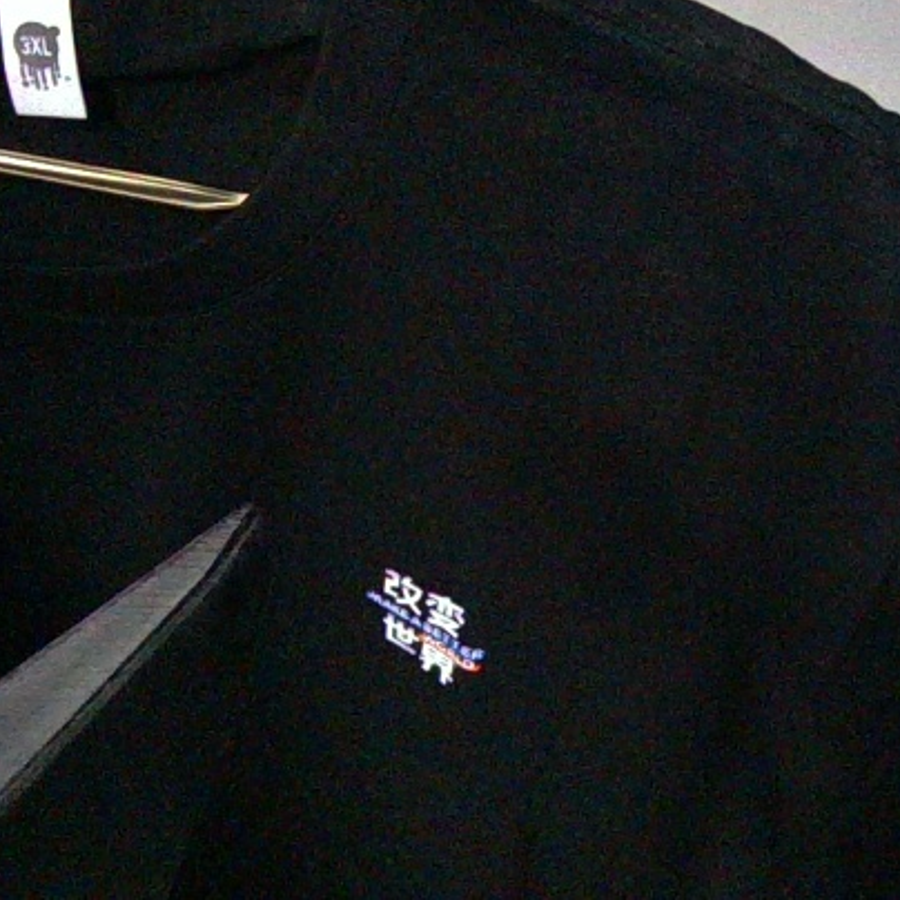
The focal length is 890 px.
The black T-shirt at (611, 321) has a depth from the camera of 23 centimeters.
